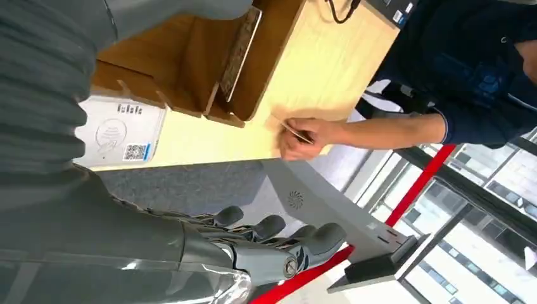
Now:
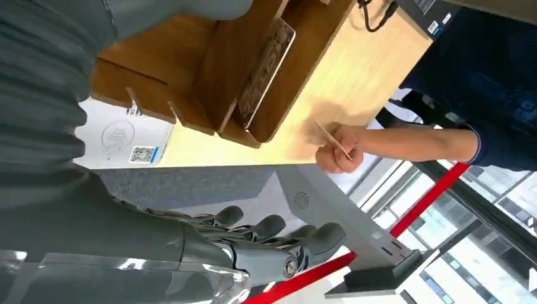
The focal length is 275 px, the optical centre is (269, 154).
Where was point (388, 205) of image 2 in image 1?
[382, 199]
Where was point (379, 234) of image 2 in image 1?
[374, 224]
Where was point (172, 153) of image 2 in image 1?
[164, 149]
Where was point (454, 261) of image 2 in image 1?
[452, 249]
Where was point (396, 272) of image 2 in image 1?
[394, 258]
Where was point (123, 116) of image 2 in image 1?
[115, 114]
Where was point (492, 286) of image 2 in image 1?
[492, 270]
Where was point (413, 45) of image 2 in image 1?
[381, 34]
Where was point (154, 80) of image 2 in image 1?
[141, 75]
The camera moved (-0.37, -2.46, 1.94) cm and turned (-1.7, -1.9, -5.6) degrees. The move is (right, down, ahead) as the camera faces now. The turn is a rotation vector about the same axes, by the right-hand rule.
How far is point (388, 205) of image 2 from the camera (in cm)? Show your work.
In image 1: (382, 199)
Lens distortion: small
Without the rotation = (382, 199) rotated by (1.7, 1.9, 5.6) degrees = (388, 203)
Disparity in y = 203 - 205 = -2 px, too small to triangulate
Estimated depth: about 365.9 cm
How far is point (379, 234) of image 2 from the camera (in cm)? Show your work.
In image 1: (374, 224)
Lens distortion: small
Without the rotation = (374, 224) rotated by (1.7, 1.9, 5.6) degrees = (377, 227)
Disparity in y = 227 - 234 = -7 px, too small to triangulate
Estimated depth: about 114.6 cm
